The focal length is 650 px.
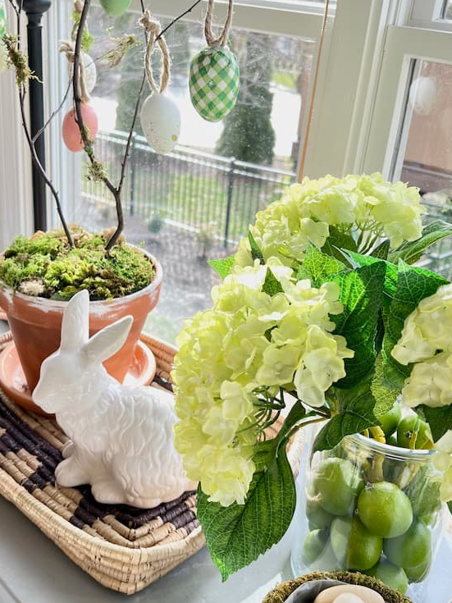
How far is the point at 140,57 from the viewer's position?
4.03 ft

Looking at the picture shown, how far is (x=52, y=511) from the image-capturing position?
2.53 ft

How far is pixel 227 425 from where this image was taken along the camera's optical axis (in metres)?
0.43

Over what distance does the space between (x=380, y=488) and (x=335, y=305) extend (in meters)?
0.22

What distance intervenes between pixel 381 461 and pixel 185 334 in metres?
0.23

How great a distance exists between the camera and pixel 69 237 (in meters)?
1.01

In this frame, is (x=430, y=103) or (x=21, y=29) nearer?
(x=430, y=103)

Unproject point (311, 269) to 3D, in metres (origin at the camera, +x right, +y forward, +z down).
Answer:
(0.06, 0.49, -0.02)

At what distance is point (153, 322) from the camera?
4.77 feet

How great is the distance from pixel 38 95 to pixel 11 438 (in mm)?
580

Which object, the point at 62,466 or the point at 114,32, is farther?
the point at 114,32

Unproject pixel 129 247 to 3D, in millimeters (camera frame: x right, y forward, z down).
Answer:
(-157, 1051, -88)

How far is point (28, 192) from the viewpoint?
4.86 ft

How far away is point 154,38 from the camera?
0.88 metres

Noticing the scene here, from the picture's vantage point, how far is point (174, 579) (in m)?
0.76

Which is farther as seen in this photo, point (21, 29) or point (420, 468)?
point (21, 29)

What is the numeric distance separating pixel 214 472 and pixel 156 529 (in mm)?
383

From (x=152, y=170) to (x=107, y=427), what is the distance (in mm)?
685

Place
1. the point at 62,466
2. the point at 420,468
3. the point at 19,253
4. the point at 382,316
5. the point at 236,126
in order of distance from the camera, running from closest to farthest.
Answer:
1. the point at 382,316
2. the point at 420,468
3. the point at 62,466
4. the point at 19,253
5. the point at 236,126

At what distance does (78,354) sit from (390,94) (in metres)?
0.54

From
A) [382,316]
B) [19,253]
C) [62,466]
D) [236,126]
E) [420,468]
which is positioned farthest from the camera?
[236,126]

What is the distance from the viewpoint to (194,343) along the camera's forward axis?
1.54ft

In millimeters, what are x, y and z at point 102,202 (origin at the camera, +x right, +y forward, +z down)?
(-276, 1450, -223)
